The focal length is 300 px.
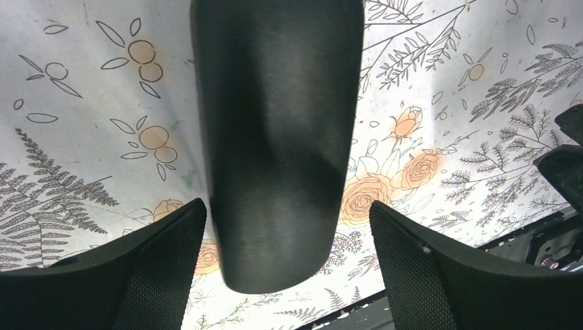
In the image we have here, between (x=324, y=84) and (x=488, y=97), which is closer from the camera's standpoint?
(x=324, y=84)

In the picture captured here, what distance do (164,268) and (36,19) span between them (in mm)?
96

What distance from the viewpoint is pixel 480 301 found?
0.063 meters

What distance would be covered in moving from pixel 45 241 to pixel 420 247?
6.70 inches

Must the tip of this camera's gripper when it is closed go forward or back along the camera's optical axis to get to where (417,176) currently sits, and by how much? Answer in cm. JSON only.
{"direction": "forward", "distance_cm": 4.4}

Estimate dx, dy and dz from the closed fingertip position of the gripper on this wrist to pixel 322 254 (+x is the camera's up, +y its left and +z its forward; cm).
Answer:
(-2.9, -1.9, 1.6)

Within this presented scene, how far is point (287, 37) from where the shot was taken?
0.327 ft

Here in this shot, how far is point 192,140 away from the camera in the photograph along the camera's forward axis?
13.9cm

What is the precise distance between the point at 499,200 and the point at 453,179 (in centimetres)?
6.2

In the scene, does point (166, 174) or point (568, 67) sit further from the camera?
point (568, 67)

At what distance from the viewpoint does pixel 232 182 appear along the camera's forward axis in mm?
126

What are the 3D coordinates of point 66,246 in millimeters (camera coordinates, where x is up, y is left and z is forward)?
(-40, 115, 148)

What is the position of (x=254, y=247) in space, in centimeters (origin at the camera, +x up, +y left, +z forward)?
(-3.8, 1.9, 14.3)

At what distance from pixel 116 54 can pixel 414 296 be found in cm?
13.9

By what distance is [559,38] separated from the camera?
168 millimetres

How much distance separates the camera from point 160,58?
0.386ft

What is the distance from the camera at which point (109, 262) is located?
0.073 meters

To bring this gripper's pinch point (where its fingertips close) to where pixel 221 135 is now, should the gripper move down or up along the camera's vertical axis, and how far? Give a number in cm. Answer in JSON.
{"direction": "up", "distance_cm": 3.2}

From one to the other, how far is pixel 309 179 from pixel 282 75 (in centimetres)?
4.7

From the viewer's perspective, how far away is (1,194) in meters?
0.127

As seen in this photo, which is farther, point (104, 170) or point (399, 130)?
point (399, 130)

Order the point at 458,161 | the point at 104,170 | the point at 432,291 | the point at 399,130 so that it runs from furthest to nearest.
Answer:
the point at 458,161
the point at 399,130
the point at 104,170
the point at 432,291

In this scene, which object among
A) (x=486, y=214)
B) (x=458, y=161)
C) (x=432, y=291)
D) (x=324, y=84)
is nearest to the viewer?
(x=432, y=291)

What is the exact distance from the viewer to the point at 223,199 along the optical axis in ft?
0.433

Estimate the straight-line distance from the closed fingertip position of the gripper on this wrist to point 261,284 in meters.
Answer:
0.047

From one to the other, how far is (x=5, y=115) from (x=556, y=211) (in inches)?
15.26

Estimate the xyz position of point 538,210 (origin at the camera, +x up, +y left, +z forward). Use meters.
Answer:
(-0.037, -0.216, 0.257)
